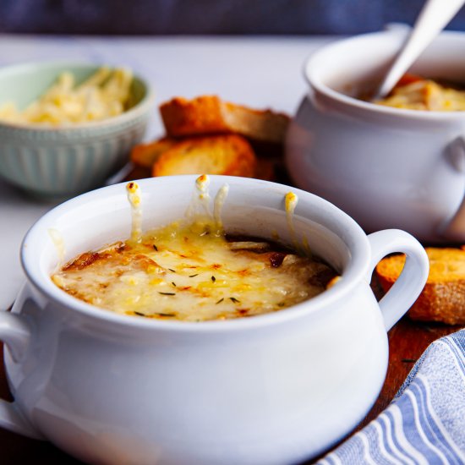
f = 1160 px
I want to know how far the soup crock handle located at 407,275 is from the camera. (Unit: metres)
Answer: Looks like 0.418 m.
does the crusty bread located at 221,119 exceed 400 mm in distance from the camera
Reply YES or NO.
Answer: YES
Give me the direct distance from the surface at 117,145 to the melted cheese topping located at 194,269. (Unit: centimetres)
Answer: Around 21.9 cm.
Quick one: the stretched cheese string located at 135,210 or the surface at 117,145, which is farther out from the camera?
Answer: The surface at 117,145, by depth.
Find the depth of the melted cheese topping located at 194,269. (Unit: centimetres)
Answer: The camera is 40.8 cm from the melted cheese topping located at 194,269.
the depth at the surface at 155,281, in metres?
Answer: It's about 0.398 m away.
